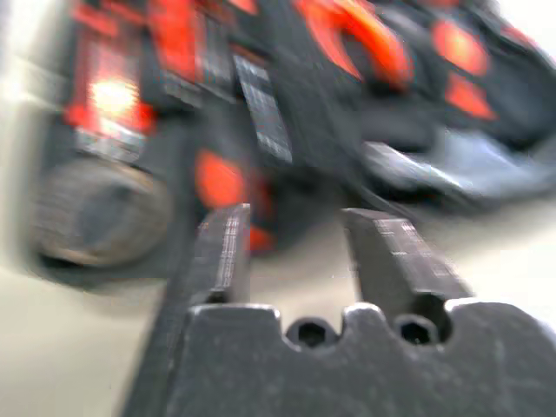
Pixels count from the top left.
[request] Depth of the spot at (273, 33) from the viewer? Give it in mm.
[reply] The camera is separated from the spot at (273, 33) by 178 mm.
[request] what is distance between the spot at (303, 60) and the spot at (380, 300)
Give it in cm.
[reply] The Euclidean distance from the spot at (303, 60) to the spot at (380, 300) measures 13.3 cm.
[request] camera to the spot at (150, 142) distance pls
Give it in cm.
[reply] The distance from the camera to the spot at (150, 142) is 16.1 cm.
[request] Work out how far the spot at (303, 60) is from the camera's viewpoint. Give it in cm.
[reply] In this image, the depth of the spot at (303, 60) is roughly 17.1 cm.
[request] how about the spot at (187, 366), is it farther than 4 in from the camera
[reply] no
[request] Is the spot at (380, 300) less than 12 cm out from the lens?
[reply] yes
